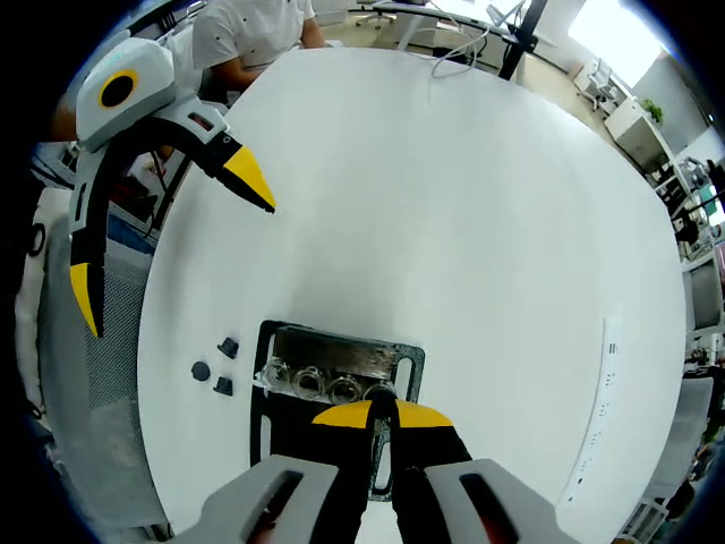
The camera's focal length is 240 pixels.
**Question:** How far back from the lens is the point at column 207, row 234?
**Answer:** The point at column 207, row 234 sits about 20.5 centimeters away.

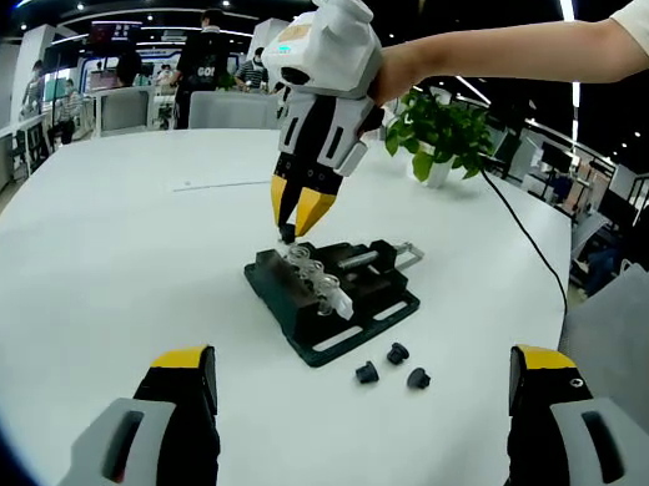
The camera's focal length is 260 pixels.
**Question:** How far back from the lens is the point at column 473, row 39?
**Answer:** The point at column 473, row 39 sits about 15.6 centimeters away.

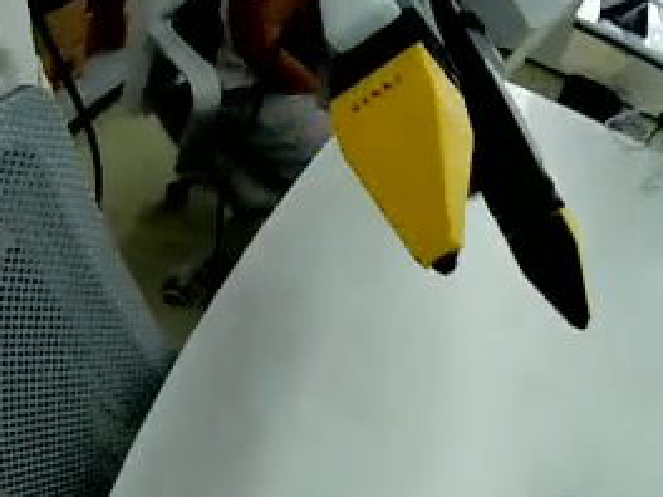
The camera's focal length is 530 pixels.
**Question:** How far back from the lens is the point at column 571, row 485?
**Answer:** The point at column 571, row 485 sits about 26.3 centimeters away.

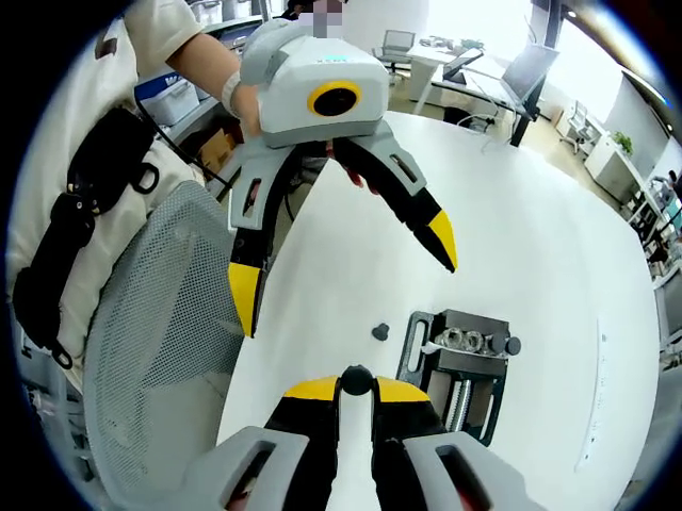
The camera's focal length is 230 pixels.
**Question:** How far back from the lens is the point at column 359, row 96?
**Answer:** The point at column 359, row 96 sits about 9.6 centimeters away.

